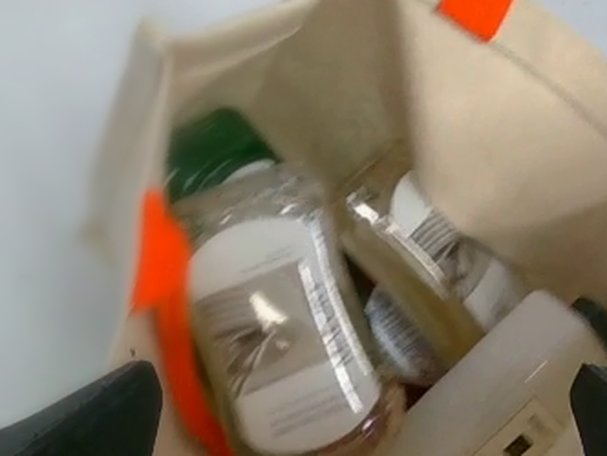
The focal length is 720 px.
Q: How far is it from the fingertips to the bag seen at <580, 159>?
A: 25.0 cm.
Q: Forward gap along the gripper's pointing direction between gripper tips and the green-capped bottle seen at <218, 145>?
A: 24.7 cm forward.
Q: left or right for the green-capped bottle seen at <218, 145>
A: I'd say left.
